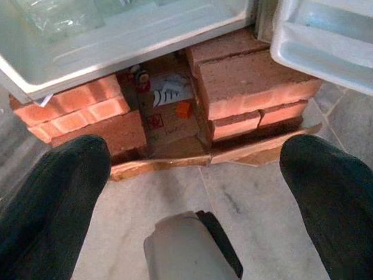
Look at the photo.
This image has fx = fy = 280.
1. Tell me how far into the scene pixel 34,181 sits, measured from the camera. Reply in plain English.
From the look of it, pixel 34,181 is 0.065 metres from the camera.
2. Estimate the distance from the camera to pixel 126,137. Reply in plain English.
In this image, the depth of pixel 126,137 is roughly 0.576 metres.
3. Depth of pixel 117,164 from the viewer? Reply in plain English.
Pixel 117,164 has a depth from the camera of 0.583 metres.
4. In three-dimensional space, how far apart are pixel 126,137 and pixel 250,34? Reply in plain English.
The distance separating pixel 126,137 and pixel 250,34 is roughly 0.304 metres.
5. camera to pixel 98,127 distance pls
Reply in plain English.
The camera is separated from pixel 98,127 by 0.589 metres.
6. What distance is pixel 303,36 from the camera at? Reply in plain English.
The distance between the lens and pixel 303,36 is 0.354 metres.
